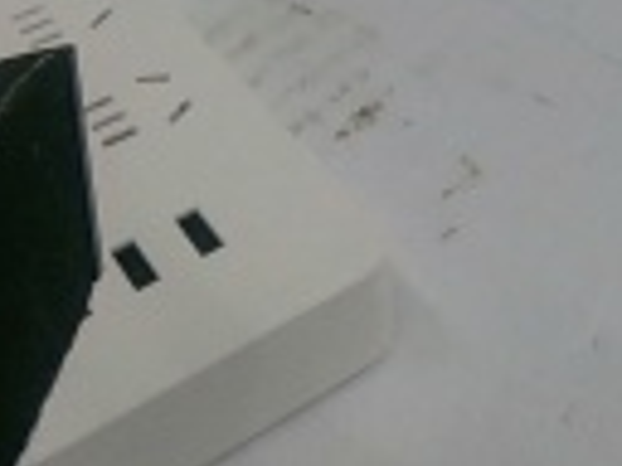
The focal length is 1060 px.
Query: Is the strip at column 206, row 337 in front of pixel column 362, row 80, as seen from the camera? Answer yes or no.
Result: yes
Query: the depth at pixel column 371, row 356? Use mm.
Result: 215 millimetres
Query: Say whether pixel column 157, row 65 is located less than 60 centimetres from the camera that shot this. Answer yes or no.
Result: yes
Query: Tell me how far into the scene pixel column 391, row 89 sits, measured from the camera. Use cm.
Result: 27.6 centimetres
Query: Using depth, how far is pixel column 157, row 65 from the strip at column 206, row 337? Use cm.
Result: 7.9 centimetres
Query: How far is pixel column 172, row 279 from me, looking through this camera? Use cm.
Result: 20.2 centimetres
